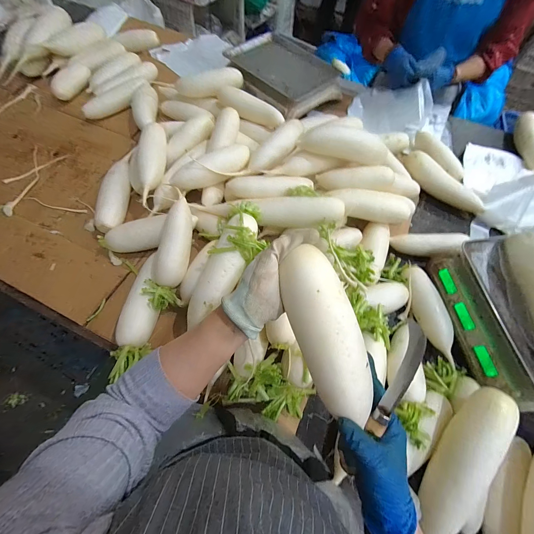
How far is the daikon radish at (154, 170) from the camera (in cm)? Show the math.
Edges: (147, 124), (147, 207)
Real size ≈ 21.2 cm
Size in pixels = 207 − 124 = 83 px
Focal length ≈ 250 px
Depth = focal length × real size / size in pixels = 250 × 21.2 / 83 = 63.9 cm
